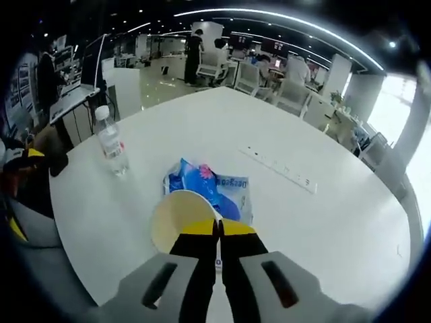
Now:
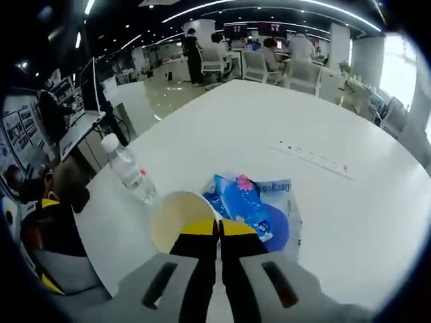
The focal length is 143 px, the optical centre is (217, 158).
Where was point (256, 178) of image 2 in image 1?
[218, 172]
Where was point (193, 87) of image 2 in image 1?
[184, 86]
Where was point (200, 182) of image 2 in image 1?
[168, 164]
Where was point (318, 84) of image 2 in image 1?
[304, 107]
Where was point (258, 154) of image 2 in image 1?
[226, 153]
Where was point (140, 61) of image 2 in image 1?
[141, 49]
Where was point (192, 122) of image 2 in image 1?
[174, 116]
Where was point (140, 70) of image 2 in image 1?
[139, 58]
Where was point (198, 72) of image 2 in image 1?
[193, 72]
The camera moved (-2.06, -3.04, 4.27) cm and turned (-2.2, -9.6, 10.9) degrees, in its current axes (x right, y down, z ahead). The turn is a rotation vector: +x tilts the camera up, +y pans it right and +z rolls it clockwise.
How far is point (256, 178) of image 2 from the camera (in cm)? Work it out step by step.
Match in image 1: (218, 172)
Lens distortion: small
Corrected for the turn = (218, 172) rotated by (2.2, 9.6, -10.9) degrees = (244, 164)
Shift in y = 164 − 178 = -14 px
Pixels from centre = 164 − 158 = 6 px
Depth = (focal length × move down − pixels from centre × move ahead) / shift = (143 × (-3.04) − 6 × 4.27) / (-14) = (-434.72 − 25.62) / (-14) = -460.34 / (-14) = 32.9 cm
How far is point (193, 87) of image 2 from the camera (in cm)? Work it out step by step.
Match in image 1: (184, 86)
Lens distortion: too large to triangulate
Depth by eye ≈ 322.6 cm
